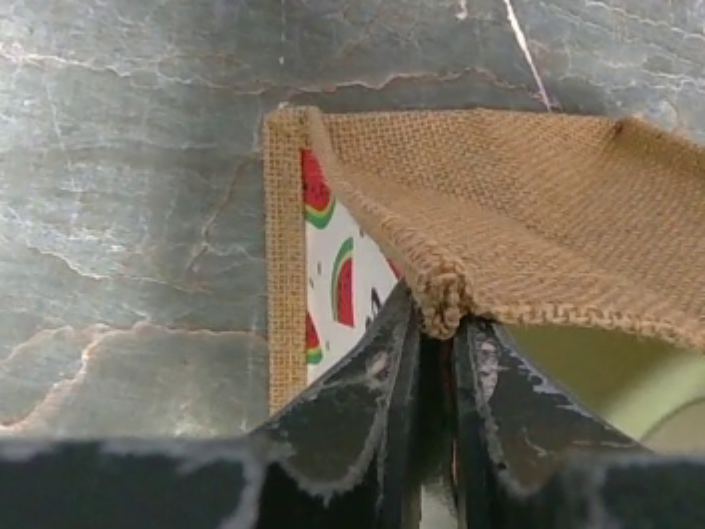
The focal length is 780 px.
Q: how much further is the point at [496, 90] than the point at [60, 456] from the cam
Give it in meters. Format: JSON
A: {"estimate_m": 0.23}
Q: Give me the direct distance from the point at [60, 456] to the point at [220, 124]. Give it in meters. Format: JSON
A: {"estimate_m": 0.22}
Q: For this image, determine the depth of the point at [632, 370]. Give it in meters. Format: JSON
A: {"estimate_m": 0.17}
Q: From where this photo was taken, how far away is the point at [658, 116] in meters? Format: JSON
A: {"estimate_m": 0.30}
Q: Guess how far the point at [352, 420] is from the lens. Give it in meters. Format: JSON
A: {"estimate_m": 0.09}
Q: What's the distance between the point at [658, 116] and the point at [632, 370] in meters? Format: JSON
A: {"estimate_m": 0.16}
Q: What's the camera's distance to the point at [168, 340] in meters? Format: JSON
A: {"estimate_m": 0.26}
